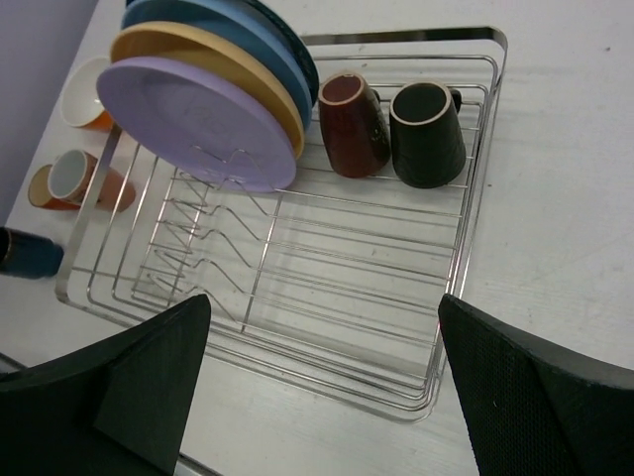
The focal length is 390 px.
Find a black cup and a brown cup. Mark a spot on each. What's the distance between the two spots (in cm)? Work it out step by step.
Black cup: at (32, 257), depth ≈ 53.0 cm
Brown cup: at (73, 169), depth ≈ 49.2 cm
Gap across the image ≈ 14.1 cm
Depth gap = 53.0 − 49.2 = 3.8 cm
Total distance = √(gap across the image² + depth gap²) = √(14.1² + 3.8²) = 14.6 cm
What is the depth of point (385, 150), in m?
0.378
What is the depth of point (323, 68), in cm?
48.8
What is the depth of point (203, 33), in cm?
29.6
